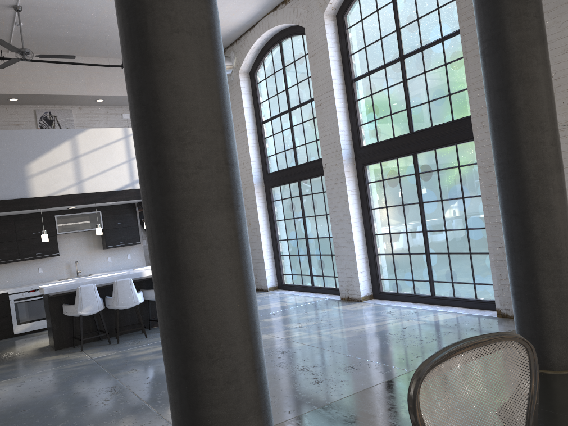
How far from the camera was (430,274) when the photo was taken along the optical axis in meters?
7.24

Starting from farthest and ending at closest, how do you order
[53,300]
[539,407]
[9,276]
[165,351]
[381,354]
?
[9,276], [53,300], [381,354], [539,407], [165,351]

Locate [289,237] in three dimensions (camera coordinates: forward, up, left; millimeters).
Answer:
(10339, -509, -116)

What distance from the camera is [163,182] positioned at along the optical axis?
2.40 metres

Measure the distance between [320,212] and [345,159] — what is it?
1499 millimetres

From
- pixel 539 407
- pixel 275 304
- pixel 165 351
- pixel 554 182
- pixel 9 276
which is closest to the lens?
pixel 165 351

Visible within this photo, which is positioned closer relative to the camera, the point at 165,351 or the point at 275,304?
the point at 165,351

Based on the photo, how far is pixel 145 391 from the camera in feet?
16.2

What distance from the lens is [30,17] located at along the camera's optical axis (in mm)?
8391

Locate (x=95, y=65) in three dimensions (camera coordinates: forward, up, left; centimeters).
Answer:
(938, 276, 353)

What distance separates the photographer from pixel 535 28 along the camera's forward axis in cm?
407

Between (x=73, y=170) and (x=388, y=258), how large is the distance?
17.8 feet

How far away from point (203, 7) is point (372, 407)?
305 cm

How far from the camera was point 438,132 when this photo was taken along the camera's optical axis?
22.4 ft

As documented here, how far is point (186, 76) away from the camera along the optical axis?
2402mm

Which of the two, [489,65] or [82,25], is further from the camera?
[82,25]

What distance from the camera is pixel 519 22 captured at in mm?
4057

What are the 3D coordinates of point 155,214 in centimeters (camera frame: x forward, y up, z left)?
(243, -1, 63)

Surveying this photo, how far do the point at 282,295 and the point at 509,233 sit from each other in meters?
6.10

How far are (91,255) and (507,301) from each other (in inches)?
325

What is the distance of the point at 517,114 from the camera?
4.09m

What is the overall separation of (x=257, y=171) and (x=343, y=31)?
3645mm
